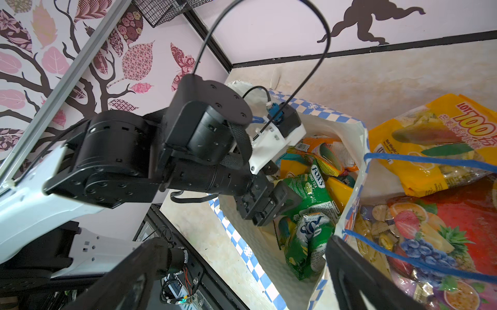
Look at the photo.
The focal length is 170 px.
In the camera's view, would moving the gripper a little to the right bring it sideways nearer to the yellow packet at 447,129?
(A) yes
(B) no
A
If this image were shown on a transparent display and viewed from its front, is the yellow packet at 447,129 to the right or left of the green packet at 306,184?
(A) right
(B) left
A
